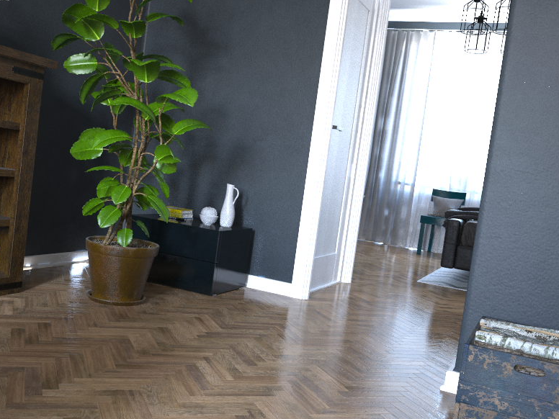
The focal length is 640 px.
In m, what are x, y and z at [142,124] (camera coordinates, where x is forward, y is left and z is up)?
(3.16, 0.69, 0.43)

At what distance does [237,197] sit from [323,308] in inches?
33.5

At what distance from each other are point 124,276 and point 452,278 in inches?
144

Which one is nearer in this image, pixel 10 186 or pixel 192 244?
pixel 10 186

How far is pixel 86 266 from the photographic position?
13.4 ft

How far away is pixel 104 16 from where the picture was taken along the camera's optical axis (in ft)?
10.1

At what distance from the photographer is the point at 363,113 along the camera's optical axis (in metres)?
4.76

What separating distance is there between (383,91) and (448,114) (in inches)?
35.2

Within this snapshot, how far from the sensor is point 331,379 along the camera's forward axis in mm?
2488

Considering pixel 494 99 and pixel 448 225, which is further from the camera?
pixel 494 99

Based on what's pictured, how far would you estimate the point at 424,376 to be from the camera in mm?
2719

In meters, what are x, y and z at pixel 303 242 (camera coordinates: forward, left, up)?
(3.99, -0.15, -0.20)

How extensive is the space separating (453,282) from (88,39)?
150 inches

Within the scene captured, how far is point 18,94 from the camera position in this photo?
3.12m

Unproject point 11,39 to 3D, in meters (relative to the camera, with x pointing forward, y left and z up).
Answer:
(3.40, 1.46, 0.92)

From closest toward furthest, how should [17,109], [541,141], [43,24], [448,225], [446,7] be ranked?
[541,141], [17,109], [43,24], [448,225], [446,7]

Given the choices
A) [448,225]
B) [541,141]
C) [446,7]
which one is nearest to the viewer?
[541,141]

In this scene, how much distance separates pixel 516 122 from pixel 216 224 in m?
2.07

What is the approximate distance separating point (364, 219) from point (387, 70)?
1969 mm

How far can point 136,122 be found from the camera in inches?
127

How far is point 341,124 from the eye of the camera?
174 inches

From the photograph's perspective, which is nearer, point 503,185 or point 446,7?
point 503,185

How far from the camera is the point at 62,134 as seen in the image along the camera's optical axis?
3.86 metres
